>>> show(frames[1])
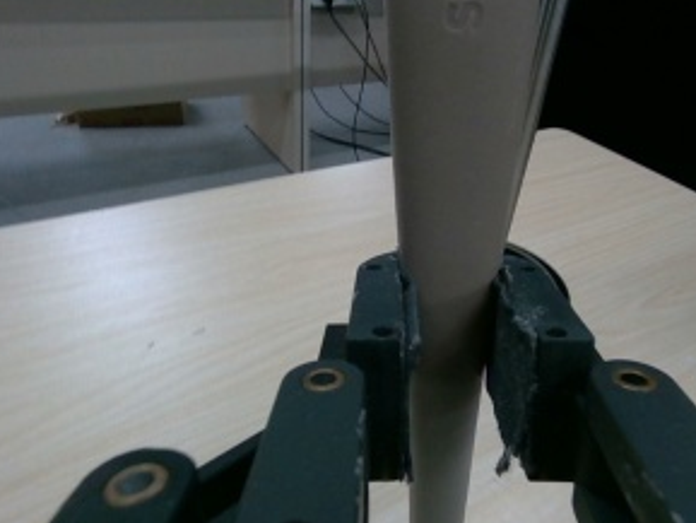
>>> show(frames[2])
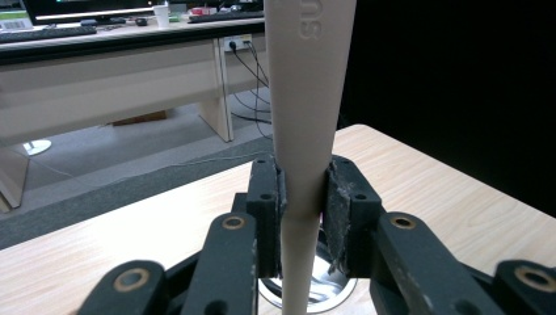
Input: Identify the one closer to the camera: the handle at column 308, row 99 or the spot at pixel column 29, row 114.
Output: the handle at column 308, row 99
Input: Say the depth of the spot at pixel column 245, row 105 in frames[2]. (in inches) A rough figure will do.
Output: 91 inches
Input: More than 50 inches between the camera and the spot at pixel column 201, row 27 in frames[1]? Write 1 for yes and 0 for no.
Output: 1
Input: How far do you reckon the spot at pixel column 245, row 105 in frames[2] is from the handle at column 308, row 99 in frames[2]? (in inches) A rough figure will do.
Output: 90 inches
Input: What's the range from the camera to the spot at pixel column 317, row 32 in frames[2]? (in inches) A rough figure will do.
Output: 3 inches
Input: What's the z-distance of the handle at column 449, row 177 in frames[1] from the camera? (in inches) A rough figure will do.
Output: 3 inches
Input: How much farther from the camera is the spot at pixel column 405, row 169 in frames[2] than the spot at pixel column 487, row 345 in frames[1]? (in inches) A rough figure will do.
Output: 18 inches
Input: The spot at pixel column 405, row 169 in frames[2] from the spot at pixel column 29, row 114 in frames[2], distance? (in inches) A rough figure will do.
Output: 62 inches
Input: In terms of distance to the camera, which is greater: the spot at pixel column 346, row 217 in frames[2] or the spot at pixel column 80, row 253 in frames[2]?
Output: the spot at pixel column 80, row 253 in frames[2]
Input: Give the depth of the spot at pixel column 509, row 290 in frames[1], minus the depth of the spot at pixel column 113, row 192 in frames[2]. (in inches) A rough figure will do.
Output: -55 inches
